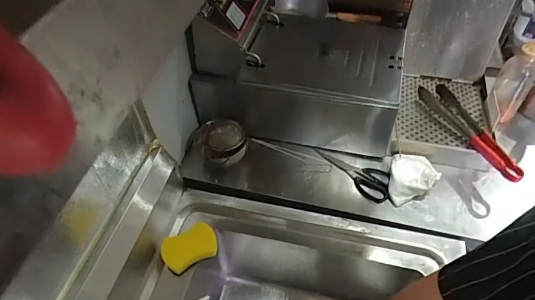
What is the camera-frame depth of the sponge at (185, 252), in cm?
69.3
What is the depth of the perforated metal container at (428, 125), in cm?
86.6
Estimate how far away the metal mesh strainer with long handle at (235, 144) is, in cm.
79.6
